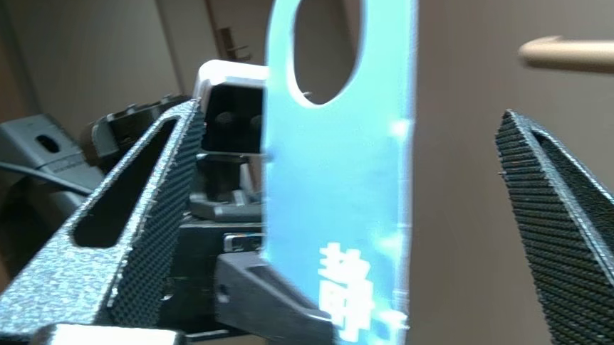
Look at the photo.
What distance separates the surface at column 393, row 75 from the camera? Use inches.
Approximately 5.2 inches.

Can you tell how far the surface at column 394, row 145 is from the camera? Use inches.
Maybe 5.2 inches.

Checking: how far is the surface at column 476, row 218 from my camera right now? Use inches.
24.2 inches from the camera.

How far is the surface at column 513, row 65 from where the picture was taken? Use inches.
About 17.0 inches from the camera.

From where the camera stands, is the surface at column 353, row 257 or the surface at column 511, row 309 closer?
It looks like the surface at column 353, row 257 is nearer.

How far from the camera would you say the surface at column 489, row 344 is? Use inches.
I'd estimate 27.2 inches.

